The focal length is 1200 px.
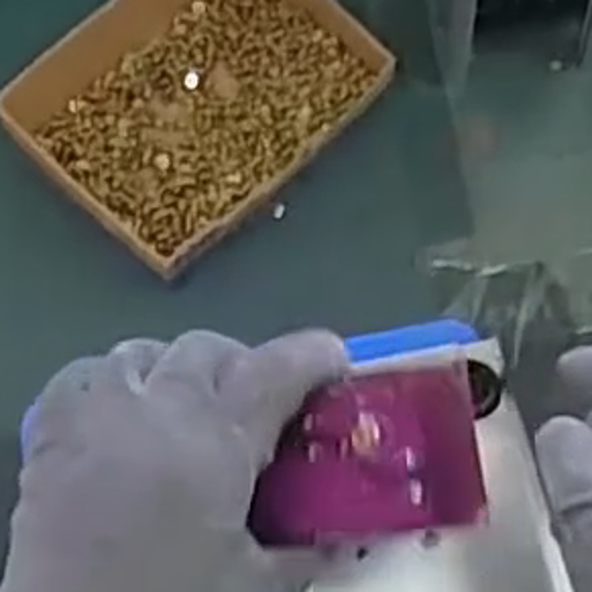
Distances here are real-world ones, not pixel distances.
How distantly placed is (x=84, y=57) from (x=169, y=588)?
1.265 ft

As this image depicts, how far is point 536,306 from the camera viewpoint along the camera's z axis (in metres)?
0.615

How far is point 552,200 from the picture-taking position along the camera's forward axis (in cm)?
73.3

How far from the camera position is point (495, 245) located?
0.741 m

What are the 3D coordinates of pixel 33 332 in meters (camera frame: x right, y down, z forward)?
(-0.146, 0.020, 0.662)

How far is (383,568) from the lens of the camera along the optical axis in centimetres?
48.5

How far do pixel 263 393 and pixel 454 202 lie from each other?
0.300 metres

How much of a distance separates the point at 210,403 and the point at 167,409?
0.043 ft

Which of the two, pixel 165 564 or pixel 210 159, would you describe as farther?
pixel 210 159

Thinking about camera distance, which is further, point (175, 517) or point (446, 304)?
point (446, 304)

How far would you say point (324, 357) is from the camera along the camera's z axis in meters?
0.386

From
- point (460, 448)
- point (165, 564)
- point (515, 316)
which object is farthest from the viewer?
point (515, 316)

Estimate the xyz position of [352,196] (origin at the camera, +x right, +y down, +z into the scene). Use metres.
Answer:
(0.030, -0.053, 0.635)

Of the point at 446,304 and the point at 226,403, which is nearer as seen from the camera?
the point at 226,403

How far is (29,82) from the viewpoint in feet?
2.110

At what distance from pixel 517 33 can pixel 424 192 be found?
0.107 metres

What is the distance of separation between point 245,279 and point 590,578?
0.936 ft

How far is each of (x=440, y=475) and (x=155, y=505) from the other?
3.84 inches

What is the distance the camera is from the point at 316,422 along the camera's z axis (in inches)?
15.49

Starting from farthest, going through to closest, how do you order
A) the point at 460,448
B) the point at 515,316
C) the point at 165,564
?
the point at 515,316 > the point at 460,448 > the point at 165,564

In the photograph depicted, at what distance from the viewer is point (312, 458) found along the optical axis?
0.392m

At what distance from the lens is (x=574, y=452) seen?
393mm

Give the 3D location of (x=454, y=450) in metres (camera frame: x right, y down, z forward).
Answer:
(0.050, 0.049, 0.386)
